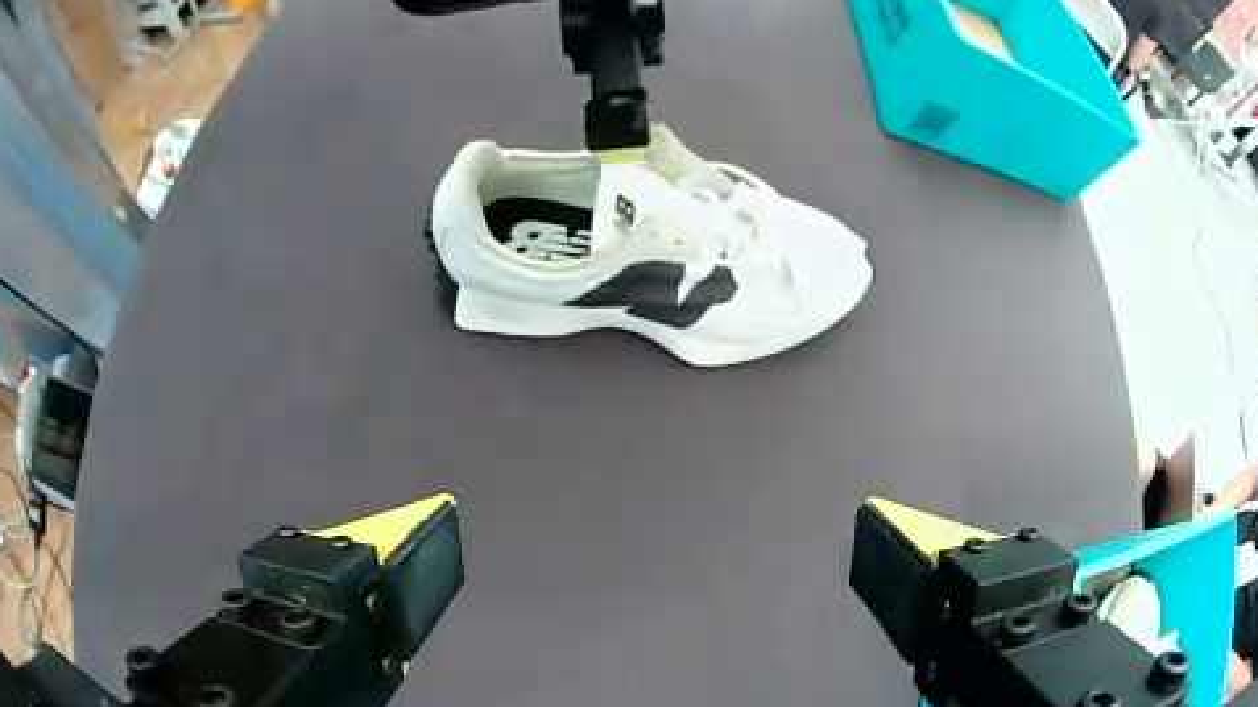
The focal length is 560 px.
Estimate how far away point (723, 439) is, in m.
0.353
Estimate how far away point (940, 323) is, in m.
0.428
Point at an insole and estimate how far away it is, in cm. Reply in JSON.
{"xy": [544, 230], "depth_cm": 33.8}
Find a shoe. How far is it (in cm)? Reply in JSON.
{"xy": [671, 249], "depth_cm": 29.4}
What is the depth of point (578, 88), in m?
0.446
